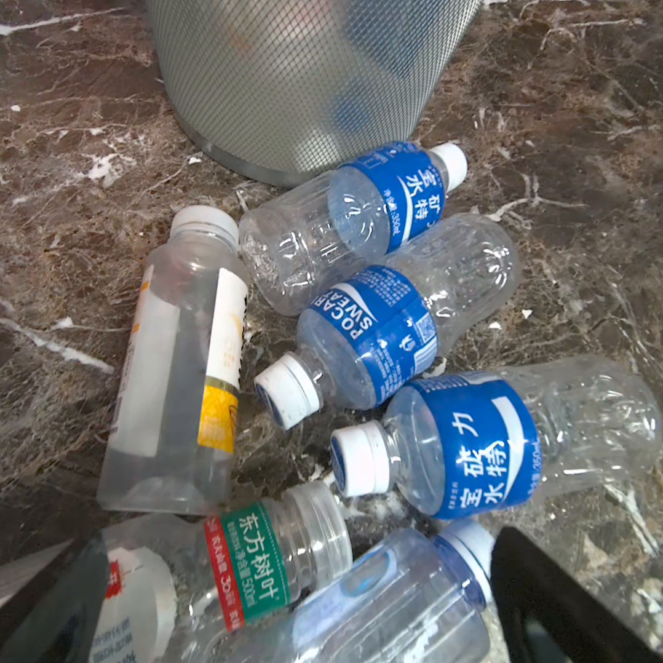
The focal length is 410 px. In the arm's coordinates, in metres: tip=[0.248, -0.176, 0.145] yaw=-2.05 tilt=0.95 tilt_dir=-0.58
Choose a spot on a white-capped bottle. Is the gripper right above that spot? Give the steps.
White-capped bottle: pixel (375, 330)
Where the gripper would land: (263, 548)
Gap right in the image ≈ 0.051 m
Gap up in the image ≈ 0.087 m
Image right, in the arm's axes = (cos(yaw), sin(yaw)) = (cos(-2.05), sin(-2.05)) = (-0.461, -0.887)
Image up, in the arm's axes = (-sin(yaw), cos(yaw)) = (0.887, -0.461)
Move = gap right × image right + gap up × image up = 0.051 × (-0.461, -0.887) + 0.087 × (0.887, -0.461) = (0.054, -0.085) m
Goal = tip + move = (0.248, -0.176) + (0.054, -0.085) = (0.302, -0.261) m
Length of the move = √(0.054² + (-0.085)²) = 0.101 m
Lined up (within 0.02 m)? 0.101 ≥ 0.02, so no
